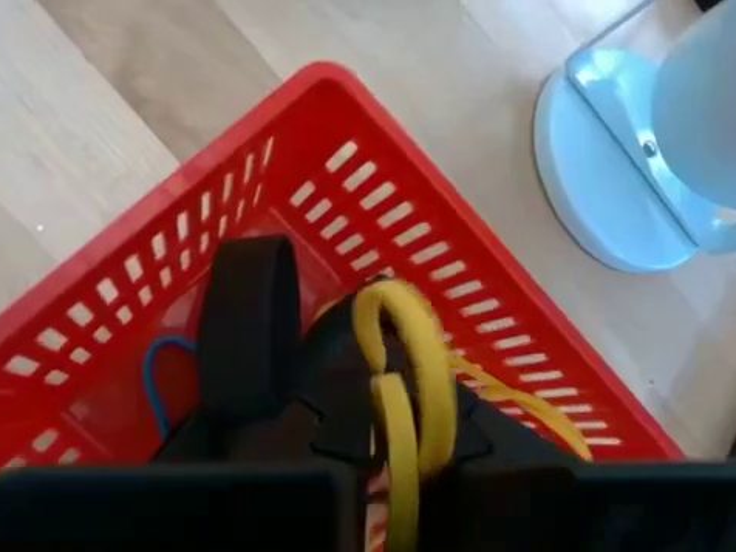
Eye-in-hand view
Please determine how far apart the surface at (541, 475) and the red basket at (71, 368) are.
11.0 cm
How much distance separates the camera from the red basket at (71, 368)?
11.4 cm
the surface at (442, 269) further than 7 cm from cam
Yes
